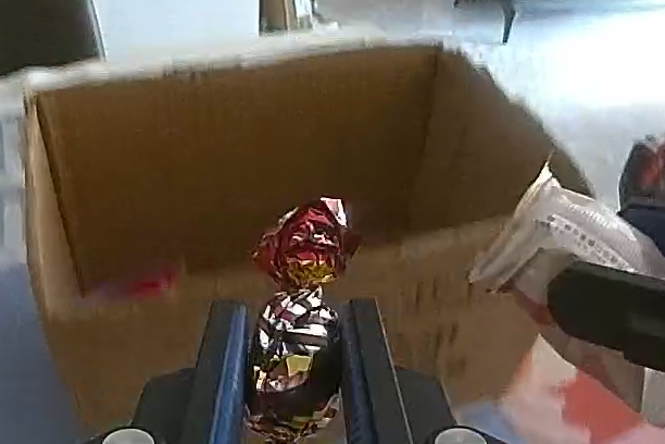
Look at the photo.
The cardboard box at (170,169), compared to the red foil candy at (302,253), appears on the left side in the image.
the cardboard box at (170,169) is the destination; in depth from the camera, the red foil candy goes farther
